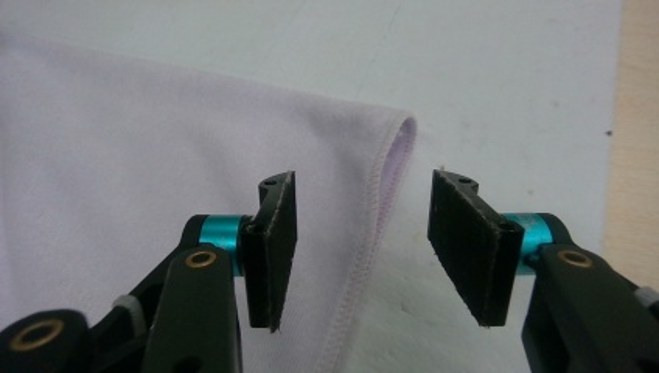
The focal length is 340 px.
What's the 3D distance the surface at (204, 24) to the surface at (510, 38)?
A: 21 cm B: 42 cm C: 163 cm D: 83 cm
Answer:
A
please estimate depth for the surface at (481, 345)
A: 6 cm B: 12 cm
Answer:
B
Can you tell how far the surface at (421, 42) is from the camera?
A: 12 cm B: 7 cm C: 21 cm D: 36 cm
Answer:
C
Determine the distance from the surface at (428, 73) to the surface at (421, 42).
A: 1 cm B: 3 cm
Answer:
B
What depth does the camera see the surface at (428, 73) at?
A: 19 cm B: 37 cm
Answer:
A
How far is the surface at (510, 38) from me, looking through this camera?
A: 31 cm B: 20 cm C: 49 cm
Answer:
B
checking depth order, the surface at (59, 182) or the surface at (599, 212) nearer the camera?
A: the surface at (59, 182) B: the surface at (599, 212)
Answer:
B
